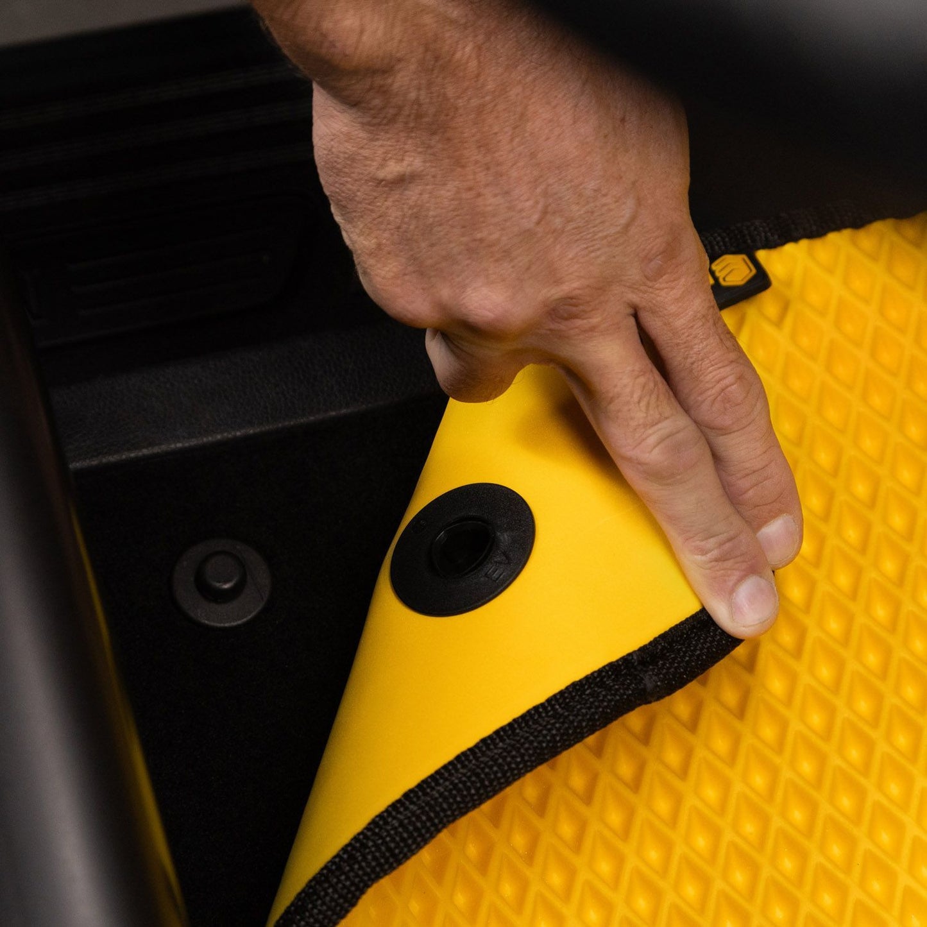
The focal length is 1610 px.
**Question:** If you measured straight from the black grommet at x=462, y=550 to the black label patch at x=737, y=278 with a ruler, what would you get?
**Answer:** 4.2 in.

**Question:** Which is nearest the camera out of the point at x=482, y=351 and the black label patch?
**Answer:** The point at x=482, y=351.

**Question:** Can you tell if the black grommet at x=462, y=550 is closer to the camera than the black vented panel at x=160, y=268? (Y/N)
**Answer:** Y.

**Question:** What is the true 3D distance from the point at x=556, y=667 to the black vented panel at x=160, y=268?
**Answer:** 8.5 in.

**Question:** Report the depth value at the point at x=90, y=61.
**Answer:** 17.8 in.

